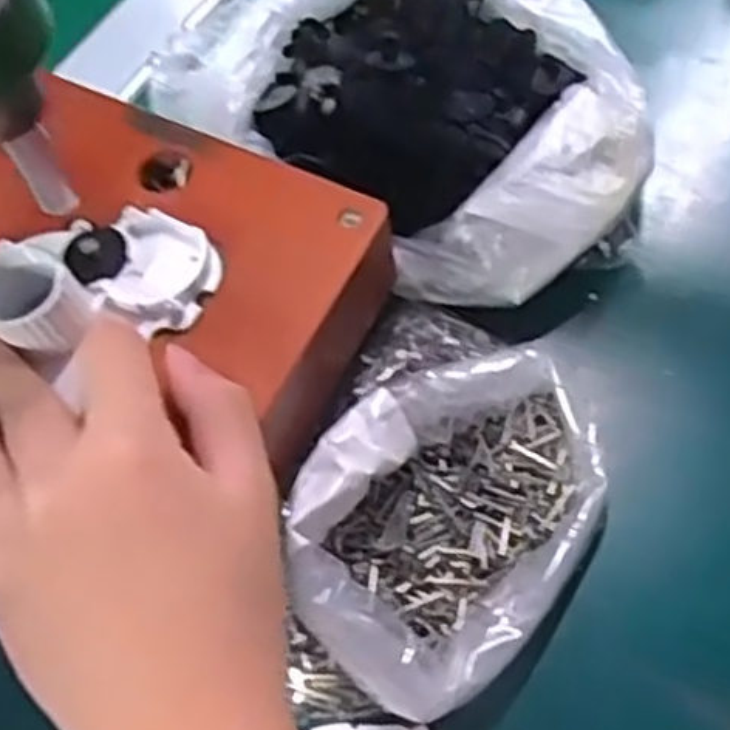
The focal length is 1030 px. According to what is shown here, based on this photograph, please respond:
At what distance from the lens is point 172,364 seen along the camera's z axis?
1.003 ft

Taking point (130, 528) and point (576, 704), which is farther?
point (576, 704)

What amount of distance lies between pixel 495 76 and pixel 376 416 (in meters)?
0.159

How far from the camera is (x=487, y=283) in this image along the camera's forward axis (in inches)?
14.49

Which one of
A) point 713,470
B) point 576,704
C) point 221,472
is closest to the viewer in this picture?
point 221,472

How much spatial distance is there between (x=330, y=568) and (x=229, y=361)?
70 mm

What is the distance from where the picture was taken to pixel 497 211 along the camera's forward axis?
0.363 m

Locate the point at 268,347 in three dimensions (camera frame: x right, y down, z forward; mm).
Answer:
(-29, -6, 318)

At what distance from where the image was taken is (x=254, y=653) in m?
0.260

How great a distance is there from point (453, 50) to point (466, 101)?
0.033m

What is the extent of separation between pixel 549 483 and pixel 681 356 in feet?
0.257

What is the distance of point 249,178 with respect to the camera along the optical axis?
346 millimetres

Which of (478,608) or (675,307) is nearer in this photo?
(478,608)

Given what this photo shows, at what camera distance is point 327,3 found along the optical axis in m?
0.439

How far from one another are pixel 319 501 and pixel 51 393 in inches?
3.33

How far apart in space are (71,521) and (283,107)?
214mm

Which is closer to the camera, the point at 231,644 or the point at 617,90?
the point at 231,644

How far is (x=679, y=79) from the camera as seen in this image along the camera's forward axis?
0.429m

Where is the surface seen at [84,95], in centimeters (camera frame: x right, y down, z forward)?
(-9.7, -9.4, 36.5)

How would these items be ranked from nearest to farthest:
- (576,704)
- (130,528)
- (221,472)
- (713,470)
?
(130,528)
(221,472)
(576,704)
(713,470)

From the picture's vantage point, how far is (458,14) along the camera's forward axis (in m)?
0.436

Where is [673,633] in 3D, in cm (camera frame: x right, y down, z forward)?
(10.2, 8.9, 33.9)

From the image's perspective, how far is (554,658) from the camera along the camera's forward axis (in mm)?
336
